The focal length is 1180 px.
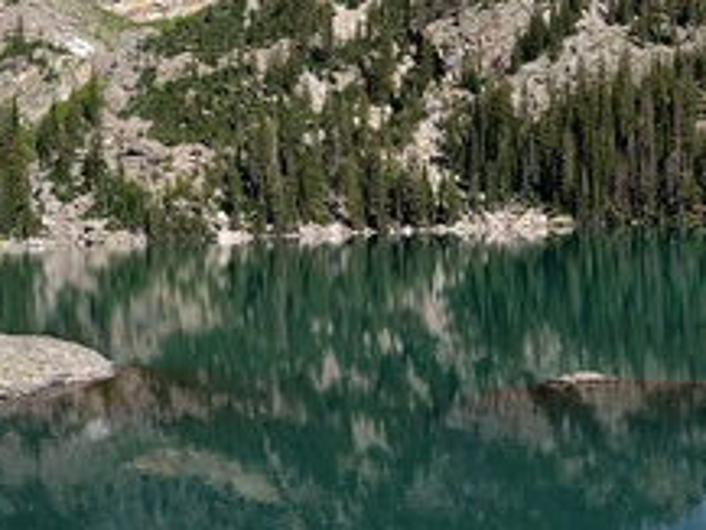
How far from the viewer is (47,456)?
2708 centimetres

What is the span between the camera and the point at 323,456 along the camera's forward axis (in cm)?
2723

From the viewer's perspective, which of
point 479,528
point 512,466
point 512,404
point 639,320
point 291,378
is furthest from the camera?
point 639,320

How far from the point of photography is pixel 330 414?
32.3 meters

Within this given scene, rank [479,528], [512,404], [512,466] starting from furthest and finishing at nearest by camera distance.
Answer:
[512,404], [512,466], [479,528]

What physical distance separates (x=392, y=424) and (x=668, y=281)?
4006cm

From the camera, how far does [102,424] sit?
30.4 metres

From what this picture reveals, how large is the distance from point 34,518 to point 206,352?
21.6 metres

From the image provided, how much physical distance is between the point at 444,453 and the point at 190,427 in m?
7.07

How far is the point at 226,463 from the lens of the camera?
2658cm

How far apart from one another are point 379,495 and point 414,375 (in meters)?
14.7

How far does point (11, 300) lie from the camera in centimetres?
6689

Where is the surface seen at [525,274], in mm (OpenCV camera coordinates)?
(11119, 608, 75949)

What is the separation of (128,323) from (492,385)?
23460 mm

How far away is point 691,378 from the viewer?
34.0m

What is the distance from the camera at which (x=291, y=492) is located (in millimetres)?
23978

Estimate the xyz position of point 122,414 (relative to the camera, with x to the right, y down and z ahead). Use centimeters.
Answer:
(-610, 395, 3157)

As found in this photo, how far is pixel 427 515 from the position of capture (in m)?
21.8

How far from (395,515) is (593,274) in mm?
53897

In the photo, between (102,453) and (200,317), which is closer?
(102,453)

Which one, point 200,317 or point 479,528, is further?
point 200,317

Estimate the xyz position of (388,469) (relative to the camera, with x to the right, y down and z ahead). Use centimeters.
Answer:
(78, 441, 2566)
